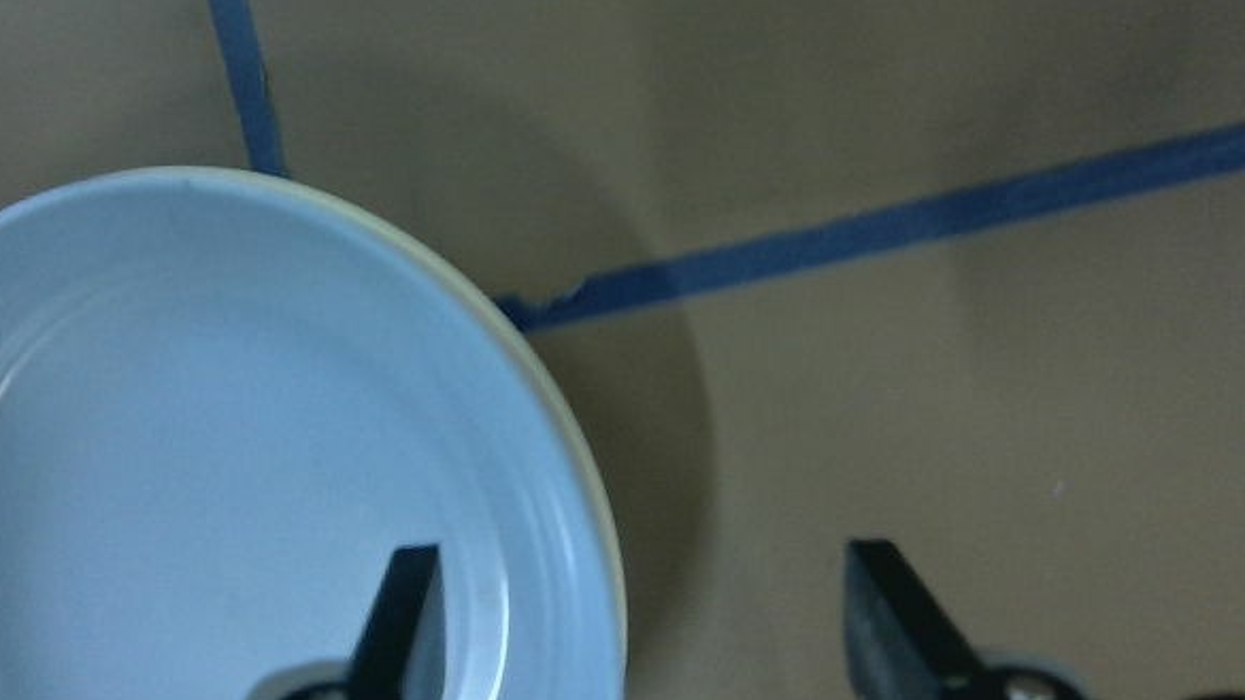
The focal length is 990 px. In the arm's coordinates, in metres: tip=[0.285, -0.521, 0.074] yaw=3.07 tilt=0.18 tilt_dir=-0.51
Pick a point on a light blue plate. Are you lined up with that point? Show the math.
Light blue plate: at (184, 392)
Where the gripper would land: (672, 462)
Offset right in the image: about -0.123 m
Offset up in the image: about 0.017 m
Image right, in the arm's axes = (cos(yaw), sin(yaw)) = (cos(3.07), sin(3.07)) = (-0.997, 0.072)
Image up, in the arm's axes = (-sin(yaw), cos(yaw)) = (-0.072, -0.997)
Move = offset right * image right + offset up * image up = -0.123 * (-0.997, 0.072) + 0.017 * (-0.072, -0.997) = (0.121, -0.026) m
Goal = tip + move = (0.285, -0.521) + (0.121, -0.026) = (0.406, -0.547) m
Distance to move = sqrt(0.121^2 + (-0.026)^2) = 0.124 m
Lined up (within 0.02 m)? 0.124 >= 0.02, so no
